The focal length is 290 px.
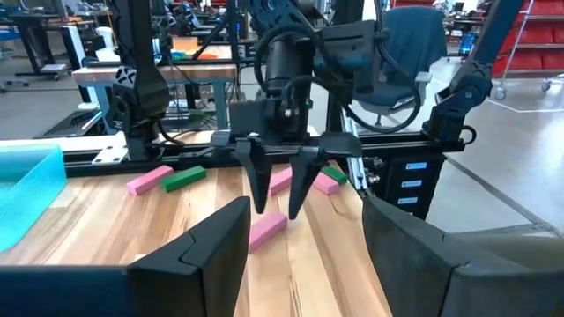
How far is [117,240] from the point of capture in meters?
0.363

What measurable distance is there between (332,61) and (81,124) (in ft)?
5.746

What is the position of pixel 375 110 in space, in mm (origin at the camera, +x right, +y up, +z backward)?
(754, 416, -2340)

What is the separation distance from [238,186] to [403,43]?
7.194ft

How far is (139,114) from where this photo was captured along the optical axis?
0.460 meters

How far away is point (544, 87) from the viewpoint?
4.190 meters

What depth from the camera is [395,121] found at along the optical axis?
288.1 cm

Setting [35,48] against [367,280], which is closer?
[367,280]

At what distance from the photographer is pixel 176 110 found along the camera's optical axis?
253.3 cm

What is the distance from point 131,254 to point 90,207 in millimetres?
139

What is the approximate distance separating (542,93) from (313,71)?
5.430 metres

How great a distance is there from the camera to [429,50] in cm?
212.5

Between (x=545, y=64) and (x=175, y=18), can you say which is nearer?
(x=175, y=18)

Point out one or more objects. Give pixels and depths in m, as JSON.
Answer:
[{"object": "pink block", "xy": [266, 230], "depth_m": 0.369}]

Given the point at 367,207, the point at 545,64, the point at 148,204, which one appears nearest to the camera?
the point at 367,207

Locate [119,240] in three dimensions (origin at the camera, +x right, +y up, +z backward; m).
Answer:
(-0.211, -0.102, -0.363)

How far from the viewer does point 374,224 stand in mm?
95

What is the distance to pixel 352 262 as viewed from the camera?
33.4 centimetres
